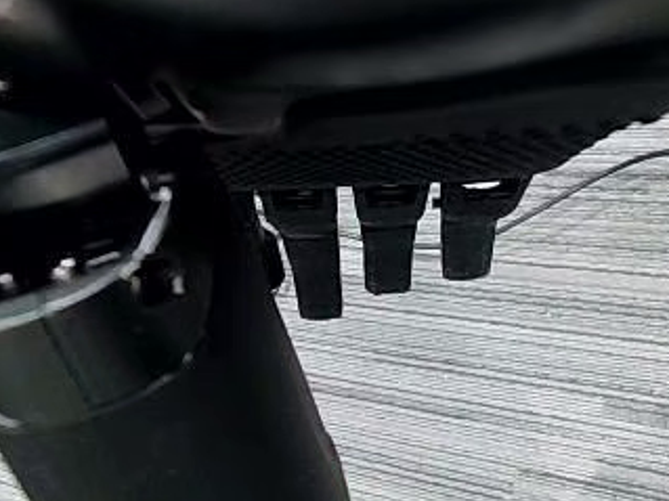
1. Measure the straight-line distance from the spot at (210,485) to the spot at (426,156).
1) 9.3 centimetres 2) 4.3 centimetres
2
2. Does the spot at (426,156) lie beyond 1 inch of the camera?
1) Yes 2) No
1
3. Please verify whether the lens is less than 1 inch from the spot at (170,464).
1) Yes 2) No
2
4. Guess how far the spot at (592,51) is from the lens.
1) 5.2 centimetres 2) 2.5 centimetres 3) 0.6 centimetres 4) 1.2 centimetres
1
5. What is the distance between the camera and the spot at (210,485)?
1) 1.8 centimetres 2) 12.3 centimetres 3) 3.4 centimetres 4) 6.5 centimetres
4
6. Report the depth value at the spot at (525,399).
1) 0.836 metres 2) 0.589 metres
2
